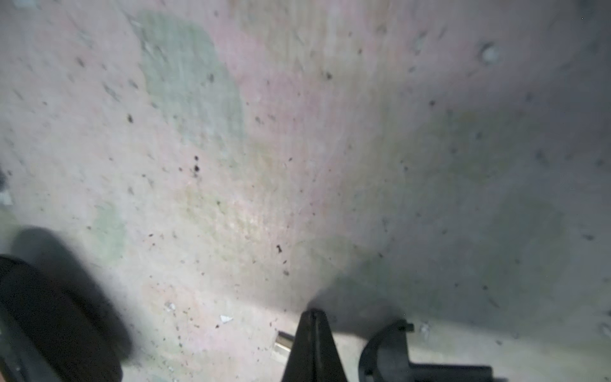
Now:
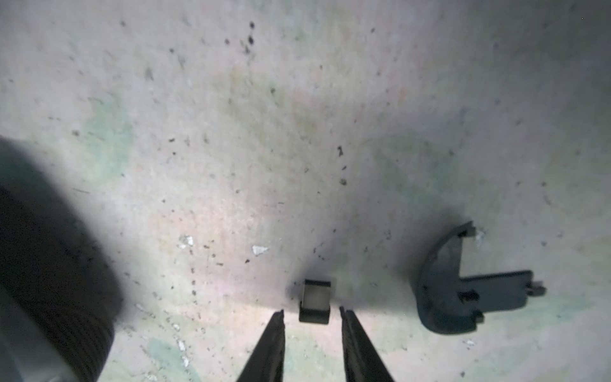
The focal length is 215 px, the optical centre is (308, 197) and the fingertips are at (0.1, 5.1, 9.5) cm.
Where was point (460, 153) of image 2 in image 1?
[390, 256]
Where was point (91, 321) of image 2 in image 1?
[100, 367]
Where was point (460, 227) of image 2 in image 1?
[399, 322]
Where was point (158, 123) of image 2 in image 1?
[141, 223]
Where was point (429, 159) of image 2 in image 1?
[360, 259]
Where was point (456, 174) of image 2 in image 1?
[389, 273]
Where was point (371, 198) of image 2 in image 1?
[312, 287]
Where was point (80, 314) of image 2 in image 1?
[92, 362]
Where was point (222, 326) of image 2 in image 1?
[205, 374]
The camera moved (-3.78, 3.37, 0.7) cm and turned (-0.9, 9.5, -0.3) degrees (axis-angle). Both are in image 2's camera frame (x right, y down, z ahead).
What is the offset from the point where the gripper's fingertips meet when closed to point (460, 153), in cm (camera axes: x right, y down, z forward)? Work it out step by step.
Match in image 1: (390, 256)
Lens distortion: small
Corrected for the turn = (390, 256) rotated by (0.9, -9.5, 0.3) degrees = (351, 250)
Shift in x = 351 - 460 = -109 px
Pixels from centre = 351 - 308 = 43 px
Depth = (focal length × move right - pixels from centre × move ahead) / shift = (215 × (-3.78) - 43 × 0.7) / (-109) = (-812.7 - 30.1) / (-109) = -842.8 / (-109) = 7.7 cm
Right of the camera = (x - centre x) × depth / focal length = (460 - 308) × 7.7 / 215 = 5.4 cm
Down from the camera = (y - centre y) × depth / focal length = (153 - 197) × 7.7 / 215 = -1.6 cm
From the fingertips = (right, down, depth) - fingertips = (5.4, -1.6, 7.7) - (0.1, 5.1, 9.5) = (5.3, -6.7, -1.8) cm
Between the fingers? no
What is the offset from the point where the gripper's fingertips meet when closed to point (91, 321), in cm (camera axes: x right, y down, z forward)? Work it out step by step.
Match in image 1: (100, 367)
Lens distortion: small
Corrected for the turn = (100, 367) rotated by (0.9, -9.5, 0.3) degrees = (20, 395)
Shift in y = 395 - 321 = 74 px
Pixels from centre = 395 - 197 = 198 px
Depth = (focal length × move down - pixels from centre × move ahead) / shift = (215 × 3.37 - 198 × 0.7) / 74 = (724.55 - 138.6) / 74 = 585.95 / 74 = 7.9 cm
Right of the camera ≈ -8.1 cm
Down from the camera ≈ 4.3 cm
From the fingertips = (right, down, depth) - fingertips = (-8.1, 4.3, 7.9) - (0.1, 5.1, 9.5) = (-8.2, -0.8, -1.6) cm
Between the fingers? no
